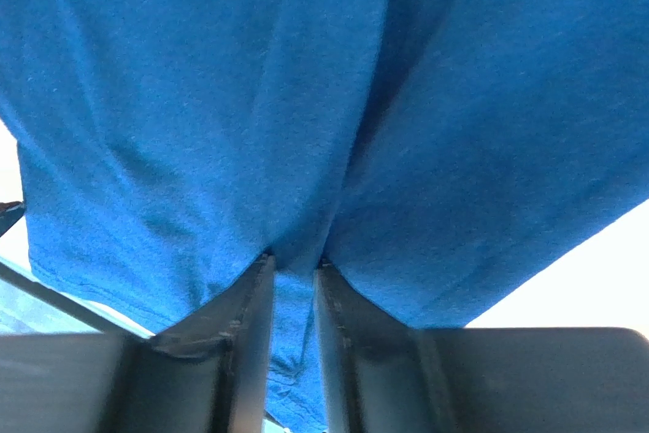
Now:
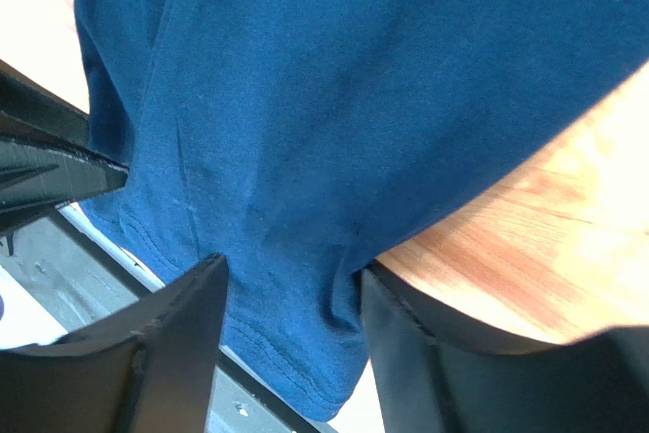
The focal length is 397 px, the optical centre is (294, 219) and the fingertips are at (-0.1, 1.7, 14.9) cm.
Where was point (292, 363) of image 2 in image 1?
[290, 396]
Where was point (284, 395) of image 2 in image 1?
[284, 420]
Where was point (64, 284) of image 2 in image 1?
[25, 327]
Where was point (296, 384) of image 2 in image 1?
[294, 412]
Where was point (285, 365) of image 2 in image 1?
[284, 399]
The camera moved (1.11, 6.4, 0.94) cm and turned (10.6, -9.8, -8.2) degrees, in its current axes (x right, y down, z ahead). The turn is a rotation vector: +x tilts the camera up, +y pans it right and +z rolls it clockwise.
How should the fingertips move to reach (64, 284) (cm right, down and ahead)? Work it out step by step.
In image 1: (25, 327)
Lens distortion: small
Corrected for the turn = (25, 327) rotated by (-10.6, 9.8, 8.2) degrees = (86, 361)
Disparity in y = 361 - 284 = 77 px
Pixels from centre = 361 - 219 = 142 px
Depth = (focal length * move down - pixels from centre * move ahead) / disparity = (397 * 6.4 - 142 * 0.94) / 77 = (2540.8 - 133.48) / 77 = 2407.32 / 77 = 31.3 cm
Right of the camera ≈ -18.3 cm
Down from the camera ≈ 5.1 cm
Offset = (right, down, depth) - fingertips = (-18.3, 5.1, 31.3) - (-0.1, 1.7, 14.9) = (-18.2, 3.4, 16.4) cm
Between the fingers? no
